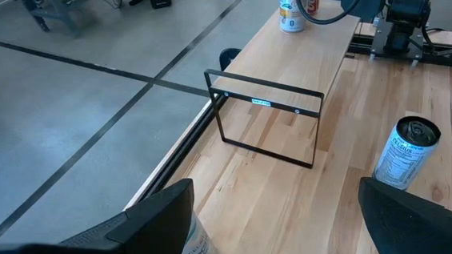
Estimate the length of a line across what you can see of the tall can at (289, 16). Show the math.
Physical span ≈ 4.6 cm
Edge pixels: (280, 16), (302, 16)
Span in the image = 302 - 280 = 22 px
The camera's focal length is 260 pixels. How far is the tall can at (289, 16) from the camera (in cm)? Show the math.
Distance = focal length * physical span / span in the image = 260 * 4.6 / 22 = 54.4 cm
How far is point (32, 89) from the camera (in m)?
2.320
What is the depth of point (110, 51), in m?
2.639
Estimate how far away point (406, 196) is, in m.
0.084
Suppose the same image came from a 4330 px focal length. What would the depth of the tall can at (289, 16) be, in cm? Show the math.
Distance = focal length * physical span / span in the image = 4330 * 4.6 / 22 = 905.4 cm
